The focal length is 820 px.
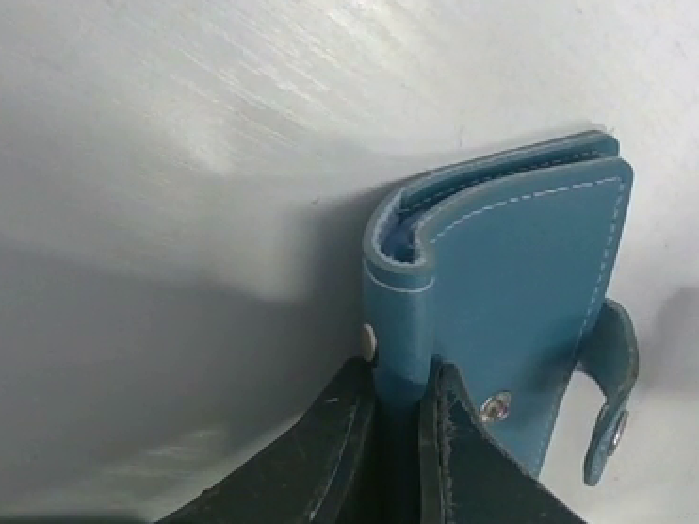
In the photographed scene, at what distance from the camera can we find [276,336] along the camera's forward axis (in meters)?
0.141

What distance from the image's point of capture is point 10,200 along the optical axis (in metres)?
0.104

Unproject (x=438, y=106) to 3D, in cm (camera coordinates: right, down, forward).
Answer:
(1.5, -2.6, 13.7)

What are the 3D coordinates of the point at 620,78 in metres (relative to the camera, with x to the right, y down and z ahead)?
(0.055, -0.037, 0.162)

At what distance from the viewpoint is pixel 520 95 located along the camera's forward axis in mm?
148

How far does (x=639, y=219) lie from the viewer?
0.634ft

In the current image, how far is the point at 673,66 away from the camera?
0.559 ft

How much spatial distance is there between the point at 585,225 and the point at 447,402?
5.7 cm

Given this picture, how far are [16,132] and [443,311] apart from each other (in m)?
0.072

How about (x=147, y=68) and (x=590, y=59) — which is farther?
(x=590, y=59)

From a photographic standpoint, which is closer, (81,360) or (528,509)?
(528,509)

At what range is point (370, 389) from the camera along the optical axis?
12.6cm

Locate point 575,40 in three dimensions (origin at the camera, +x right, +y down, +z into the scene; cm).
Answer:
(4.2, -4.1, 14.9)

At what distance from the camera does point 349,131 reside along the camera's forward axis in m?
0.129

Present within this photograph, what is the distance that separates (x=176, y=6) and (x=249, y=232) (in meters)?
0.036

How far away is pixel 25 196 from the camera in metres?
0.105

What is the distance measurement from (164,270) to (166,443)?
0.033 metres

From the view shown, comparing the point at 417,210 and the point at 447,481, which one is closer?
the point at 447,481

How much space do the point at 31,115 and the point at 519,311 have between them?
0.305ft

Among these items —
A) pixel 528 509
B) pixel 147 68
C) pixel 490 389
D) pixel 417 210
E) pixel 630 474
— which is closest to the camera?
pixel 528 509

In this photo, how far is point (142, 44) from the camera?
104 millimetres

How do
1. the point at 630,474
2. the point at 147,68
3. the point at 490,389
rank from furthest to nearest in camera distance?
the point at 630,474, the point at 490,389, the point at 147,68

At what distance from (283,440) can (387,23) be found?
63 millimetres
